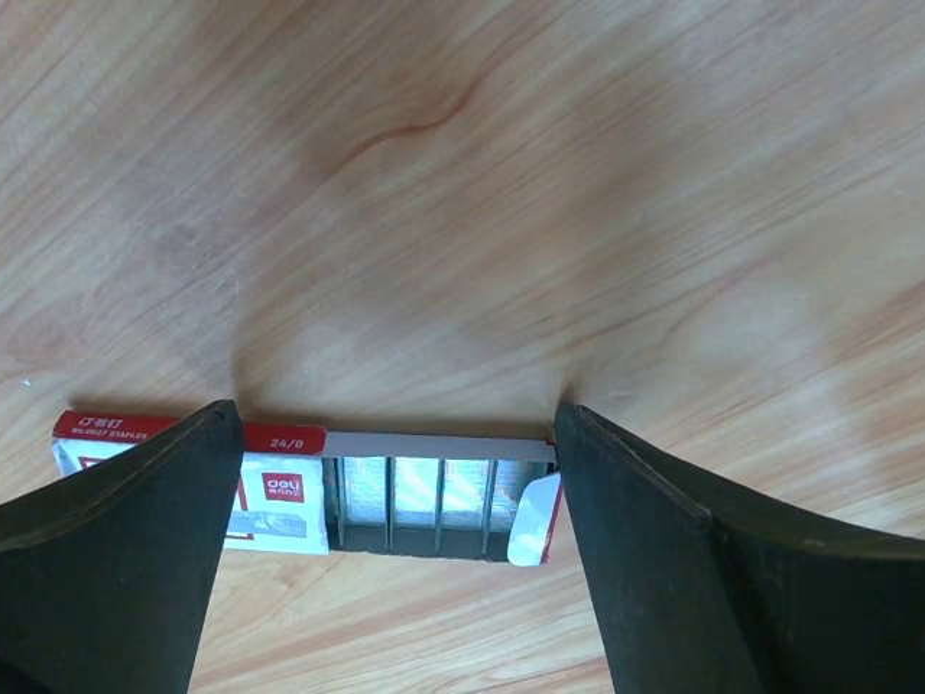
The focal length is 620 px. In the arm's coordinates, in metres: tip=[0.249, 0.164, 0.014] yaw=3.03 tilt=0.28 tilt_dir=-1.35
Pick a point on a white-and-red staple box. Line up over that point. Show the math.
White-and-red staple box: at (376, 492)
Where the gripper would land: (383, 408)
Error right in the image ~ -0.001 m
Error up in the image ~ -0.024 m
Image right, in the arm's axes = (cos(yaw), sin(yaw)) = (cos(3.03), sin(3.03)) = (-0.994, 0.111)
Image up, in the arm's axes = (-sin(yaw), cos(yaw)) = (-0.111, -0.994)
Move = error right * image right + error up * image up = -0.001 * (-0.994, 0.111) + (-0.024) * (-0.111, -0.994) = (0.004, 0.024) m
Goal = tip + move = (0.249, 0.164) + (0.004, 0.024) = (0.253, 0.188) m
Length of the move = sqrt(0.004**2 + 0.024**2) = 0.024 m
Already lined up (within 0.02 m)? 0.024 >= 0.02, so no
